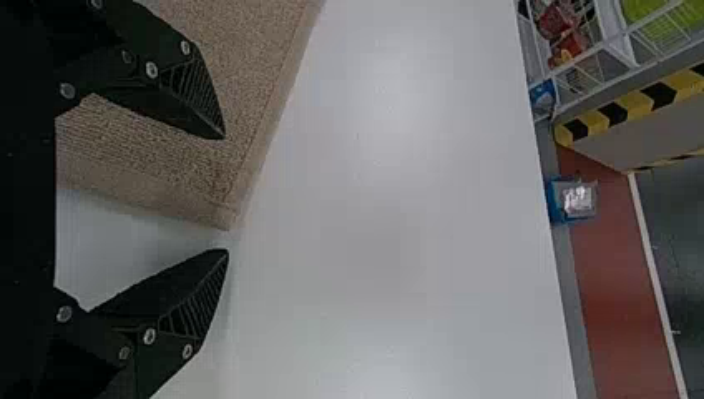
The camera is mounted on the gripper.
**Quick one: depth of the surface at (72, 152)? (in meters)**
0.164 m

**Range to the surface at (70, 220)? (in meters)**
0.158 m

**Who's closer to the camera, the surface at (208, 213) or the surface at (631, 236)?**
The surface at (208, 213)

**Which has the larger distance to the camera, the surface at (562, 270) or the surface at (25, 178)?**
The surface at (562, 270)

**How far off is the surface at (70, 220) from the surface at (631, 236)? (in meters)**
2.780 m

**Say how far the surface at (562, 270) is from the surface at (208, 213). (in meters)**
1.904 m

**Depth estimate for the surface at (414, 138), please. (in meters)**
0.292 m

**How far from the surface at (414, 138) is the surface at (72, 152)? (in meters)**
0.220 m

